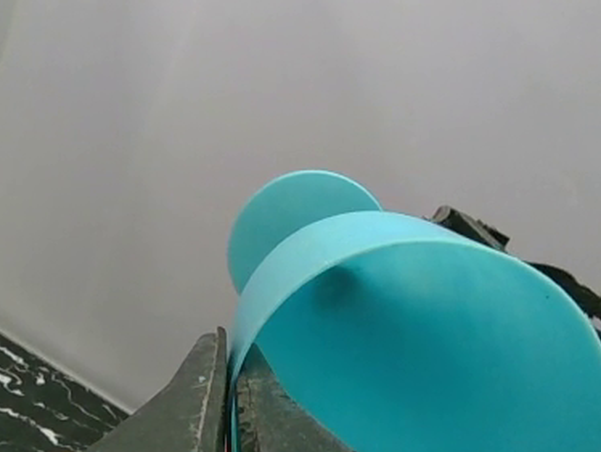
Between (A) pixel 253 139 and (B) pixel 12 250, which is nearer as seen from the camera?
(A) pixel 253 139

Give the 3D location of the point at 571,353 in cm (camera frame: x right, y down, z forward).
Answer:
(5.8, 2.7, 13.9)

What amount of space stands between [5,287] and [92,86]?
34.2 centimetres

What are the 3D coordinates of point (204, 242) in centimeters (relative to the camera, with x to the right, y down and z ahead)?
(-12.1, 2.1, 78.9)

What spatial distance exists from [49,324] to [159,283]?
210 millimetres

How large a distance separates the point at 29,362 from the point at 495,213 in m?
0.63

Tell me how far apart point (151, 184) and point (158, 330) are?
0.660 ft

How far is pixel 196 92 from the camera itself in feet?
2.45

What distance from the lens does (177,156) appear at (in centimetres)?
77.2

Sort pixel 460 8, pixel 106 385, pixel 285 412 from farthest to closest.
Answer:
pixel 106 385
pixel 460 8
pixel 285 412

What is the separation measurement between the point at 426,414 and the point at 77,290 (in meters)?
0.78

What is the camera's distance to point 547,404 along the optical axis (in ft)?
0.47

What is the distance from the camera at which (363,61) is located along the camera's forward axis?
0.69 m

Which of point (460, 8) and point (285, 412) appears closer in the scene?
point (285, 412)

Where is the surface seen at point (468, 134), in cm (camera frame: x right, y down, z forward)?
(17.2, -9.4, 68.0)

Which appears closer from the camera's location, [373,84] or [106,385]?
[373,84]

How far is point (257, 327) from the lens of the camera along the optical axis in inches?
4.81

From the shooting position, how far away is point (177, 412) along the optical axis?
0.313 ft

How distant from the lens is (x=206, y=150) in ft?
2.49

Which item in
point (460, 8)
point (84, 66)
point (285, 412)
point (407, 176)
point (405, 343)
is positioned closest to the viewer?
point (285, 412)

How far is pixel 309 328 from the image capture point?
17.8 centimetres

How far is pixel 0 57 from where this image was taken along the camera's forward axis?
2.690ft

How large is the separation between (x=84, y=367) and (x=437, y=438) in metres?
0.81
